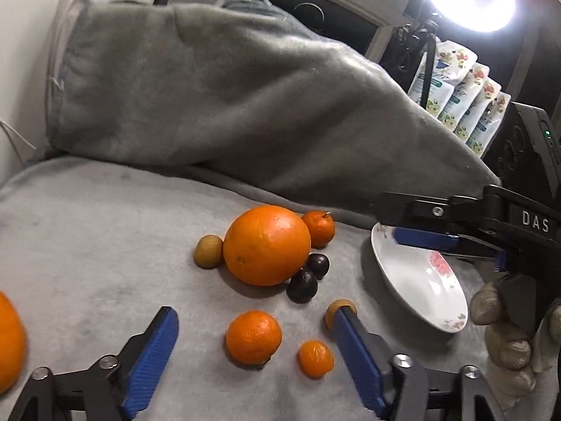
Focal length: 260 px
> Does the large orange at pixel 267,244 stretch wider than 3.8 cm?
Yes.
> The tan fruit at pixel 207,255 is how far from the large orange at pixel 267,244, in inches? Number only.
2.1
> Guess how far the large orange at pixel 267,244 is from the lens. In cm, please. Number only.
18.1
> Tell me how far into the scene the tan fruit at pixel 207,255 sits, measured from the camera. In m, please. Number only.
0.203
